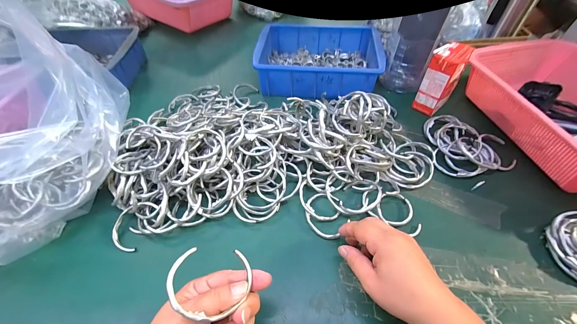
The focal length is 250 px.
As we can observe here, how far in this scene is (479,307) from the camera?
0.280 meters

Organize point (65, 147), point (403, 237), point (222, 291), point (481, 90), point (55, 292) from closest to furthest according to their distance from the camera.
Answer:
point (222, 291) → point (403, 237) → point (55, 292) → point (65, 147) → point (481, 90)

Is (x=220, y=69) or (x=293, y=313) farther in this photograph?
(x=220, y=69)

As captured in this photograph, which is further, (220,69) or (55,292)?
(220,69)

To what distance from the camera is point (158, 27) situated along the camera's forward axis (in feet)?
2.356

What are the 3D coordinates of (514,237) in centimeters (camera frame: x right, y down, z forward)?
(29.0, 9.7, 32.6)

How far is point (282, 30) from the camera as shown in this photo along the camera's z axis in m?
0.570

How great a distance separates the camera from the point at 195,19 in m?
0.651

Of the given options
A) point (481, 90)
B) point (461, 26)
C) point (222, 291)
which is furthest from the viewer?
point (461, 26)

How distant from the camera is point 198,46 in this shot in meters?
0.658

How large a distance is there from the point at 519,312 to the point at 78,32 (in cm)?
90.3

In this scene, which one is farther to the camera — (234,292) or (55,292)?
(55,292)

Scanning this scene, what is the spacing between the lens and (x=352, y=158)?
37.0 centimetres

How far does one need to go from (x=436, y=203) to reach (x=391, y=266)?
170 mm

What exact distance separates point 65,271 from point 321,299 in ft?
0.999

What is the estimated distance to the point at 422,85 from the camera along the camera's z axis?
1.469ft

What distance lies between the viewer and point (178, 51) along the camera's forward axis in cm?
64.1

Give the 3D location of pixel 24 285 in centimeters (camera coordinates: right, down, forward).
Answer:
(-30.5, 14.3, 29.5)

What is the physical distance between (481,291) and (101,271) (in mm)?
446

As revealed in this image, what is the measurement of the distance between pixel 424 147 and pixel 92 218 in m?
0.507

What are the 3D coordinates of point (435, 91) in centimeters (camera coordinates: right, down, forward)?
(25.1, -12.1, 43.6)

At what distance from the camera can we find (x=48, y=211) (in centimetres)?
31.9

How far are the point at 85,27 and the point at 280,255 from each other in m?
0.671
